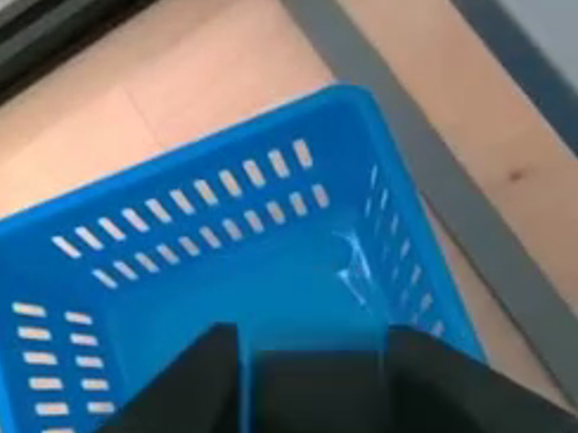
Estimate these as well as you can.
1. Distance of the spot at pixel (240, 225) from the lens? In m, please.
0.226
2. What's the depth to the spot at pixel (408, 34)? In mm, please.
249
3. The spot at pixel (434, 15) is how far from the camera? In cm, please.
24.9
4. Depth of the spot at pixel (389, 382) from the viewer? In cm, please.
10.0
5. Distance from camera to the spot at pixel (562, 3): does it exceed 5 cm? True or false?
true
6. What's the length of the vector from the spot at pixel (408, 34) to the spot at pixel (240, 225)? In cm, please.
8.4
